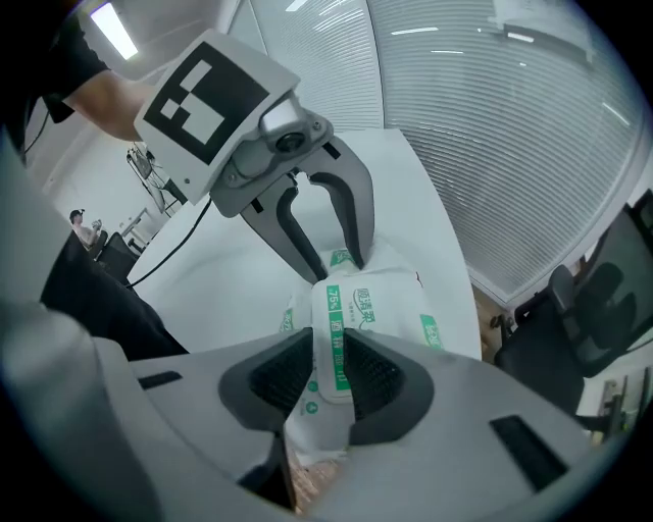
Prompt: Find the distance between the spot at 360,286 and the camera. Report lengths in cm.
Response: Roughly 12.8 centimetres from the viewpoint.

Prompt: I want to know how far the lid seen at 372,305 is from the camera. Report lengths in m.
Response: Roughly 0.118 metres from the viewpoint.

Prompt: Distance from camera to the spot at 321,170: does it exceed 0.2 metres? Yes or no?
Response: No

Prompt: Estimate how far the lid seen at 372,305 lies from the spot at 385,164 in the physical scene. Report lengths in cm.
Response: About 38.1 centimetres.

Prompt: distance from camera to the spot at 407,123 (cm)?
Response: The spot at 407,123 sits about 58.6 centimetres away.

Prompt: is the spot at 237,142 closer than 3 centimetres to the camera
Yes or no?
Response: No

